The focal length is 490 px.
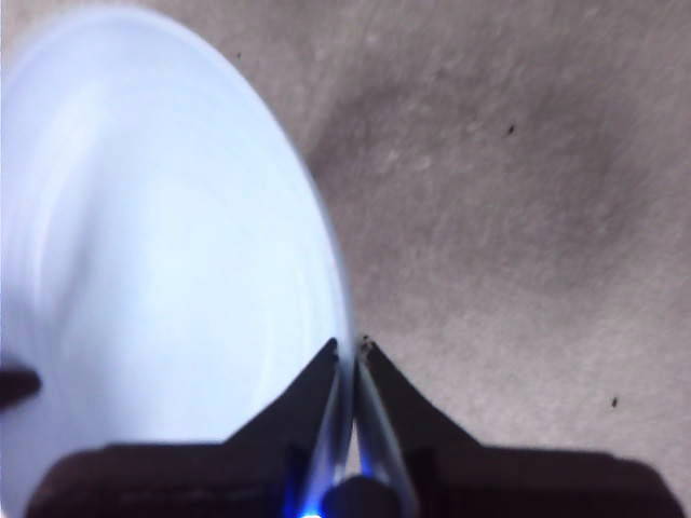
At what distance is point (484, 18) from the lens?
0.995ft

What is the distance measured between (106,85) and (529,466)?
18.4 centimetres

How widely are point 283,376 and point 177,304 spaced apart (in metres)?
0.049

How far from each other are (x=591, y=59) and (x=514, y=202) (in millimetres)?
90

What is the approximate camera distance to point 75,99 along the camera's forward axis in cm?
18.0

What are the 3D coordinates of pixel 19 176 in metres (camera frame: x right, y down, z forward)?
(-0.131, -0.032, 0.191)

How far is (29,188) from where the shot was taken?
0.191m

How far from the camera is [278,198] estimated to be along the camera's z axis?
16.2cm

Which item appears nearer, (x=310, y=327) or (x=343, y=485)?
(x=343, y=485)

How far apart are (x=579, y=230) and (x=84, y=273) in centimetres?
25.1

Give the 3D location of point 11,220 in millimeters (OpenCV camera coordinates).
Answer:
(-137, -15, 194)

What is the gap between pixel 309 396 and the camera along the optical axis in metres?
0.096

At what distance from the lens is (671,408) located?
0.260 metres

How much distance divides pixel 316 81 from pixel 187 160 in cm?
20.1

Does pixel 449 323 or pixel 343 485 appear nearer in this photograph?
pixel 343 485

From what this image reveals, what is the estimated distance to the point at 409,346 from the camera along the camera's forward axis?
319 mm

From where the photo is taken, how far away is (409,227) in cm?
32.0

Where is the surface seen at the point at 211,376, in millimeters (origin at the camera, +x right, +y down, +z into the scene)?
(-52, 43, 176)

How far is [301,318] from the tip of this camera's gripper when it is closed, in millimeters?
35

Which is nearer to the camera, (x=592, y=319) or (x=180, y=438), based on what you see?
(x=180, y=438)

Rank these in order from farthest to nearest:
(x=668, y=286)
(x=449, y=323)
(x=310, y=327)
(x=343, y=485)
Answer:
(x=449, y=323) → (x=668, y=286) → (x=310, y=327) → (x=343, y=485)

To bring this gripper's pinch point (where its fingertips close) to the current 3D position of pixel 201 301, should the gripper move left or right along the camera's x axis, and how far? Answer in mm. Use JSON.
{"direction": "left", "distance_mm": 55}

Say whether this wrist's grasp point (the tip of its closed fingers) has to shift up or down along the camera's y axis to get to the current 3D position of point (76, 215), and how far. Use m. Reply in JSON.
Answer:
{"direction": "up", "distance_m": 0.042}

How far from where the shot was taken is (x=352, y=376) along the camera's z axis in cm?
11.7

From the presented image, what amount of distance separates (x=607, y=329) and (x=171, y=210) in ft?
0.775

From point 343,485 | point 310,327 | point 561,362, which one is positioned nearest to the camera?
point 343,485

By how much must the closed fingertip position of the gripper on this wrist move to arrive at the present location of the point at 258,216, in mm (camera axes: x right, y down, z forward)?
(-32, -40, 32)
